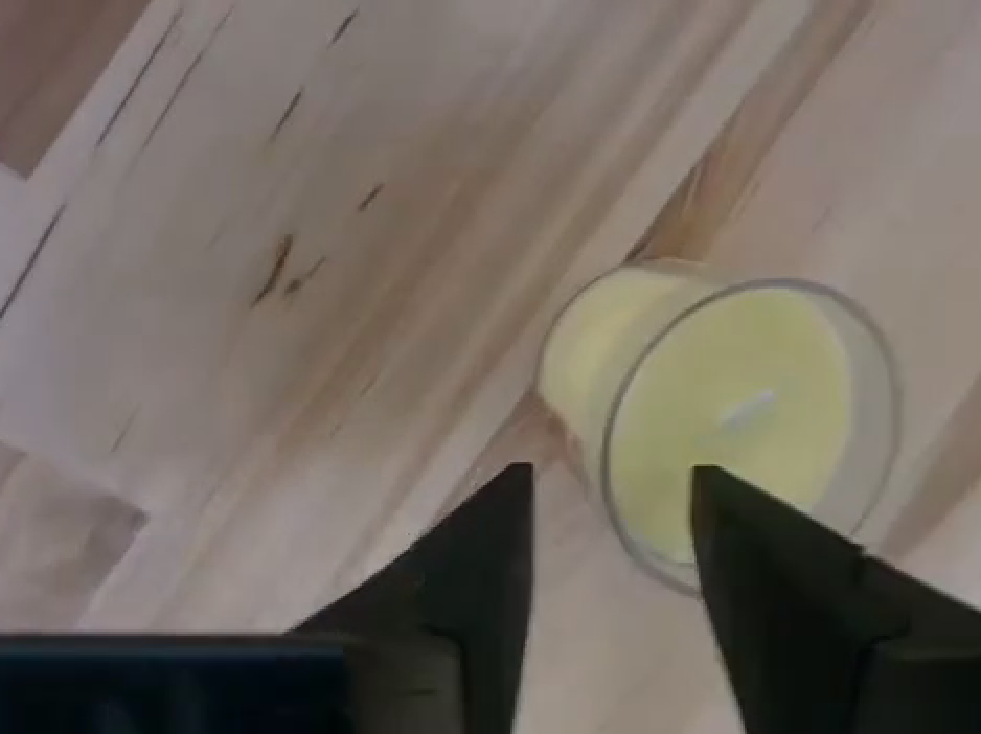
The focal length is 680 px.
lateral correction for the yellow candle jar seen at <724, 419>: right
